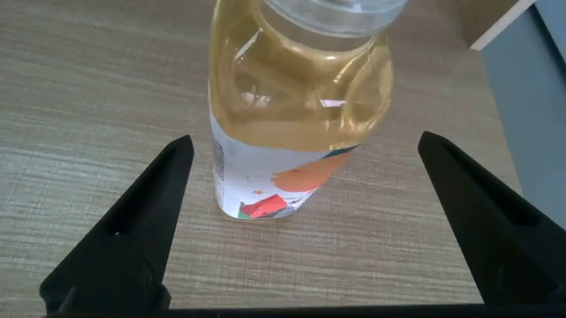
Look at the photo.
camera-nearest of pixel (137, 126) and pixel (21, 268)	pixel (21, 268)
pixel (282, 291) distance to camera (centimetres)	19
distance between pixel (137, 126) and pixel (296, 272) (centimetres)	15
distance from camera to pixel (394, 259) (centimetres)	21
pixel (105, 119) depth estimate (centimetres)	21
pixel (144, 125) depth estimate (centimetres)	21
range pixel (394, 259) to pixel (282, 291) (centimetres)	9
